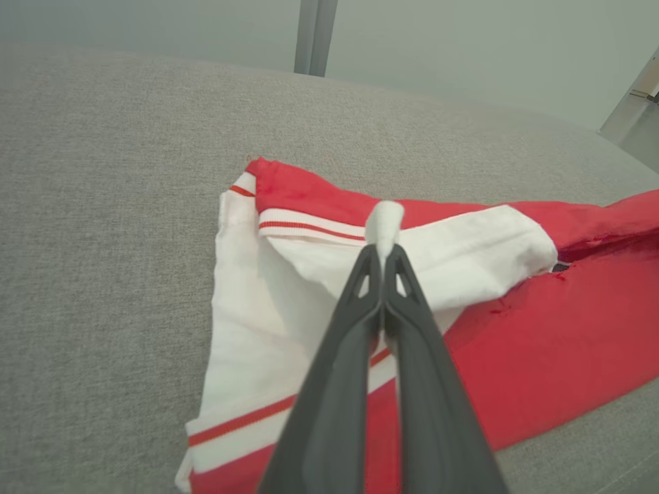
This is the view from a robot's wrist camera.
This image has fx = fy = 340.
Measured point to point, the spot at pixel (427, 377) and the garment at (549, 323) are 17.9 centimeters apart.
Along the camera's viewing axis, the garment at (549, 323) is 19.5 centimeters out.
Of the spot at pixel (574, 167) and the spot at pixel (427, 377), nearest the camera position is the spot at pixel (427, 377).
A straight line from the spot at pixel (114, 20) to the spot at pixel (118, 192) would be 56.3 centimeters long.
The distance of the spot at pixel (61, 103) from the spot at pixel (491, 232) is about 30.4 centimeters.
